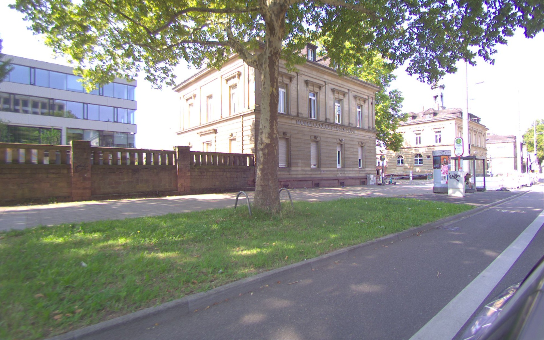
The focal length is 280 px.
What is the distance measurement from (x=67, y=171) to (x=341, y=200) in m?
11.8

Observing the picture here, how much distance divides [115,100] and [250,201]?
43885 millimetres

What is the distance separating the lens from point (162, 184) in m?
14.7

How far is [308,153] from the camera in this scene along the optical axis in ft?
72.4

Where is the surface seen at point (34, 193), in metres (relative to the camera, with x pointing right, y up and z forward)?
(-9.47, -1.03, 11.39)

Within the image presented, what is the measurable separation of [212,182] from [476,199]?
13889 millimetres

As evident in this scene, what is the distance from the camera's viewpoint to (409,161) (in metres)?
52.9

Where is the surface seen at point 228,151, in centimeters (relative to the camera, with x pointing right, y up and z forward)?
(-300, 109, 2132)

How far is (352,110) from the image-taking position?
2629 cm

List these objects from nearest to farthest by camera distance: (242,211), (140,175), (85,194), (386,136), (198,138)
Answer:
(242,211), (85,194), (140,175), (198,138), (386,136)

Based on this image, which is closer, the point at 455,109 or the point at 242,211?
the point at 242,211

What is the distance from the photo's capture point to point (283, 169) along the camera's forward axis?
20298 mm

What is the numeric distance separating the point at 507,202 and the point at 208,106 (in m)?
21.0

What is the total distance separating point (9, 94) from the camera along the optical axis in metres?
36.3

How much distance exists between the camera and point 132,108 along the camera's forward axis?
4585 cm

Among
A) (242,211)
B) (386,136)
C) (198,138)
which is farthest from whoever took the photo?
(386,136)

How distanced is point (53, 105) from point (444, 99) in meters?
69.3

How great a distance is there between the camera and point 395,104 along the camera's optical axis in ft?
121

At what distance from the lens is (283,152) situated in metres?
20.7

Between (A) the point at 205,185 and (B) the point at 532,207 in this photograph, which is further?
(A) the point at 205,185

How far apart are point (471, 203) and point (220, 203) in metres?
10.6

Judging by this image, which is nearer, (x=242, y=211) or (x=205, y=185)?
(x=242, y=211)

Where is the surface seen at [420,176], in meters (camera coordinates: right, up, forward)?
(27.77, -1.79, 51.26)
